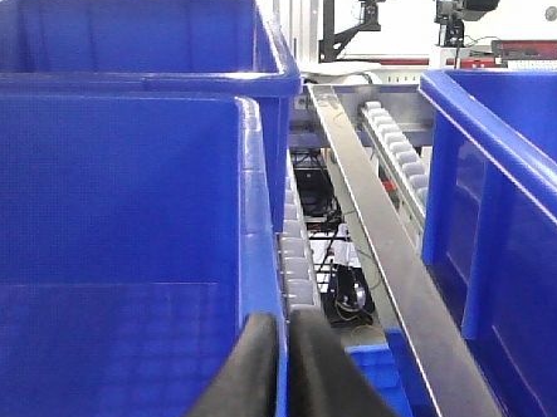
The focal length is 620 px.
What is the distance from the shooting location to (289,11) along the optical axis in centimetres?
216.1

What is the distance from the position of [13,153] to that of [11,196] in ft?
0.11

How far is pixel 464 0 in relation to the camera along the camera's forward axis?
1.55 meters

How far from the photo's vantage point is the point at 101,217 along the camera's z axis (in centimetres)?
46.7

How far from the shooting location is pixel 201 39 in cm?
87.5

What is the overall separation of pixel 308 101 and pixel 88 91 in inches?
22.21

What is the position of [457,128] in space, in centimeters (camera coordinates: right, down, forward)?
(12.7, -5.7, 44.1)

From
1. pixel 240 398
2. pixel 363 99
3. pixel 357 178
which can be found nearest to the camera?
pixel 240 398

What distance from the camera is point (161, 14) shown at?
0.85 meters

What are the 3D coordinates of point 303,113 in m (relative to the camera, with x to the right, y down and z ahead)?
(0.039, -0.145, 0.946)

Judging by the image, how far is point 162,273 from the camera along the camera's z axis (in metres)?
0.49

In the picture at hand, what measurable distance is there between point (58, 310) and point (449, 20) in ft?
5.13

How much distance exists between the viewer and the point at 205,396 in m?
0.08

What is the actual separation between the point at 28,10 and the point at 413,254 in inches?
24.53

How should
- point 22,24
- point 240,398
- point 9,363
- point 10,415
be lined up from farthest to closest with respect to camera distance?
1. point 22,24
2. point 9,363
3. point 10,415
4. point 240,398

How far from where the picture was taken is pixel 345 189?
2.186 feet

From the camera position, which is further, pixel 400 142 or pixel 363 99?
pixel 363 99

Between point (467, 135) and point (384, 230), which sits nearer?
point (467, 135)

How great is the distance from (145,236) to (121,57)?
0.47m

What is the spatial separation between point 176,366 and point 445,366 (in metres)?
0.17

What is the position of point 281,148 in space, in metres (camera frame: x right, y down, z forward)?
(0.002, -0.048, 0.492)

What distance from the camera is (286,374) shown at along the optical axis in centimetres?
11.3
